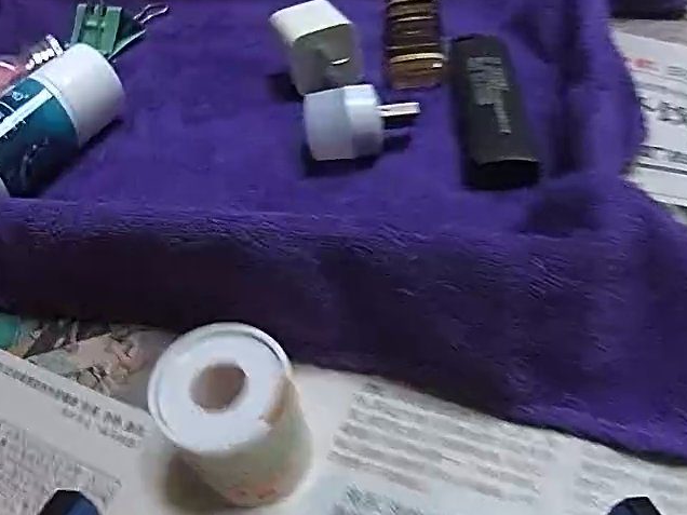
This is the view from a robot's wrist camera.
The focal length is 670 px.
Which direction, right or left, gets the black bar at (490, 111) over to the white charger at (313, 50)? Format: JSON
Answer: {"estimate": "left"}
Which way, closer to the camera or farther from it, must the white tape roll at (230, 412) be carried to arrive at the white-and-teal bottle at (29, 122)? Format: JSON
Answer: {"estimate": "farther"}
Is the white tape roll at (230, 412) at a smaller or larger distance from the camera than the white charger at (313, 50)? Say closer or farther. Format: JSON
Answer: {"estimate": "closer"}
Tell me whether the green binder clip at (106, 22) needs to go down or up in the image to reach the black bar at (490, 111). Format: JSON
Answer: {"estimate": "down"}
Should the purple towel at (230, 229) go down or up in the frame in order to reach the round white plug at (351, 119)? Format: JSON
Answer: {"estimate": "up"}
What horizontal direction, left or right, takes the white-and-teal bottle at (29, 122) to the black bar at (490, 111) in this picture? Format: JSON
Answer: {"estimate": "right"}
